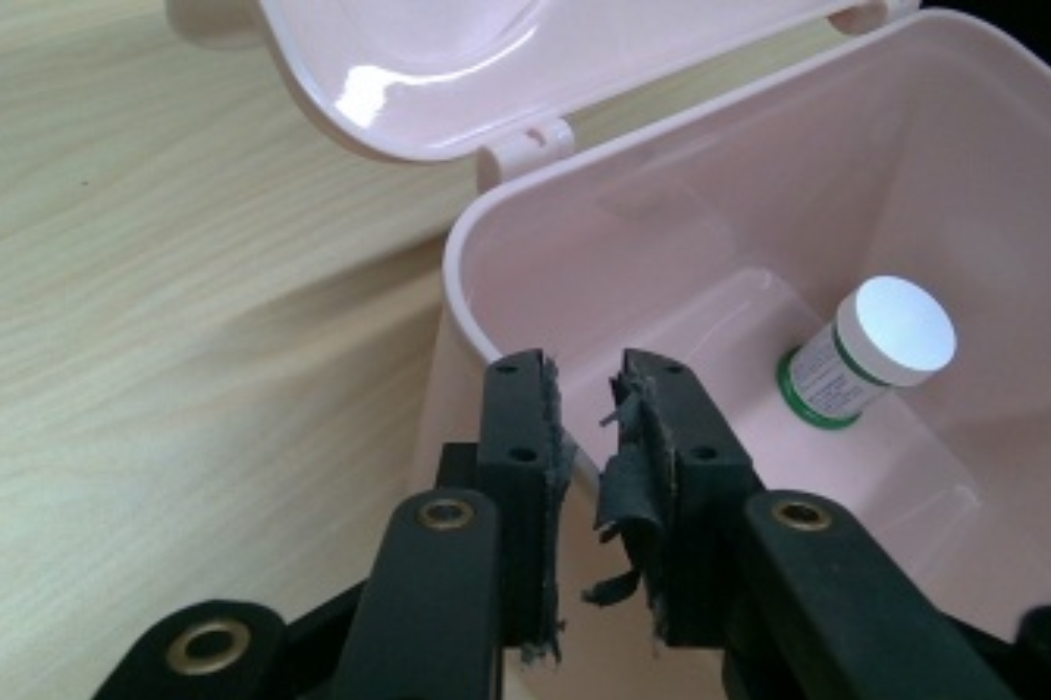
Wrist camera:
Operator: Estimate the actual length of the small bottle @ [886, 346]. A rough figure will do. Tell me briefly.
Robot: around 6cm
Operator: Grasp planning: width of the small bottle @ [886, 346]? A rough figure will do. Tell me briefly.
Robot: Something like 3cm.
